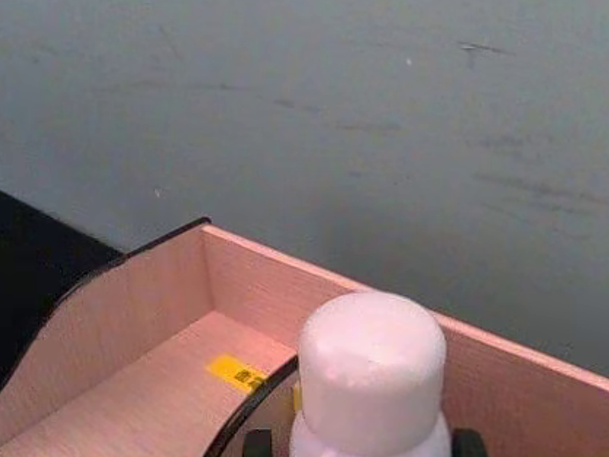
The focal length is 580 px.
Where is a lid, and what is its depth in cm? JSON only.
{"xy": [371, 349], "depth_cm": 12.8}
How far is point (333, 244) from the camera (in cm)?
37.5
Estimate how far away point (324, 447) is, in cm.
14.0
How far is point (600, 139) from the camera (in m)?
0.242
